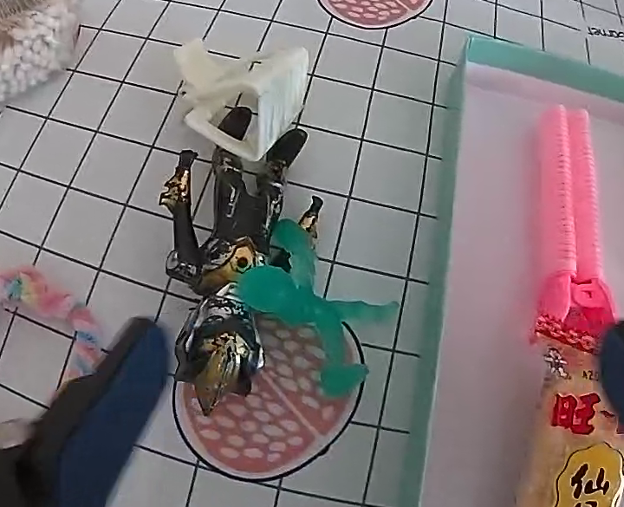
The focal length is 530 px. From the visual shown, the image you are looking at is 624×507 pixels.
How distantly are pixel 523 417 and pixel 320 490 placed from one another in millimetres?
79

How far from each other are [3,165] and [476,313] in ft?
0.703

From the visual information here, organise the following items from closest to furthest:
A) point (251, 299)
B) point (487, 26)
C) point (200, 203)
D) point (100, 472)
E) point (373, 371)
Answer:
1. point (100, 472)
2. point (251, 299)
3. point (373, 371)
4. point (200, 203)
5. point (487, 26)

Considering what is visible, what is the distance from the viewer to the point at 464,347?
19.2 cm

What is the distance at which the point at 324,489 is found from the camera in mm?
174

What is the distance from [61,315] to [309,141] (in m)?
0.125

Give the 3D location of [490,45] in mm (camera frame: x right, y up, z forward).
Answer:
(78, 91, 214)

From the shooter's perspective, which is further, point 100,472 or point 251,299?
point 251,299

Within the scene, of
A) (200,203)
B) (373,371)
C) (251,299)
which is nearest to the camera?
(251,299)

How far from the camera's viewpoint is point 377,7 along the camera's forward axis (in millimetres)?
260

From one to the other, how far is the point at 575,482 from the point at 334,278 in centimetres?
11.4

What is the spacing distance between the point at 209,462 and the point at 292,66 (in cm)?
15.0

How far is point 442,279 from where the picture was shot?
0.180 m

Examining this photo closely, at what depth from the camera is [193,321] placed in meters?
0.164

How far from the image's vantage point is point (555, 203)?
197 millimetres

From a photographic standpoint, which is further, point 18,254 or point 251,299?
point 18,254

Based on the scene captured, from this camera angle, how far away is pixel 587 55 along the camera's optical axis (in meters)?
0.258

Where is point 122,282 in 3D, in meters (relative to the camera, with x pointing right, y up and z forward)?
(-0.073, -0.013, 0.198)

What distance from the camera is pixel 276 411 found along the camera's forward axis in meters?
0.184

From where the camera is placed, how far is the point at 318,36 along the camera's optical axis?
0.250m

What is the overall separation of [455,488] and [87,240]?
168 millimetres

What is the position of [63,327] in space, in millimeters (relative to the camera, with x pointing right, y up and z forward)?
(-96, -31, 190)

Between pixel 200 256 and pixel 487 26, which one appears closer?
pixel 200 256
